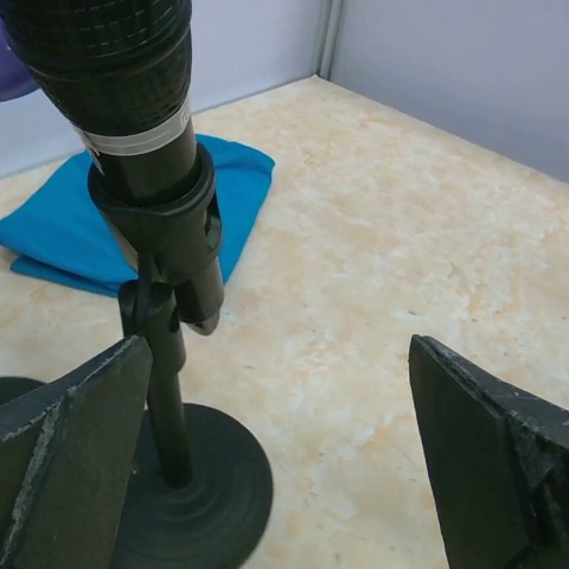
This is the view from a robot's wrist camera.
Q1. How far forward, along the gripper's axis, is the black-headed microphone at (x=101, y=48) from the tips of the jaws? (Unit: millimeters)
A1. 40 mm or so.

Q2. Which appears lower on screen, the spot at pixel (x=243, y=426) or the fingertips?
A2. In the photo, the spot at pixel (x=243, y=426) appears lower than the fingertips.

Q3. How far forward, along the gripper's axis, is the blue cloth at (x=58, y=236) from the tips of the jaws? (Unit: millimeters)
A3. 226 mm or so.

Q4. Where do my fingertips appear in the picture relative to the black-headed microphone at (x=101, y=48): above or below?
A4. The fingertips appear below the black-headed microphone at (x=101, y=48) in the picture.

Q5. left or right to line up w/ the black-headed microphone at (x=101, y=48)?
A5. Should be left.

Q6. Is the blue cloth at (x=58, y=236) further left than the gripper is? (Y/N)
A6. Y

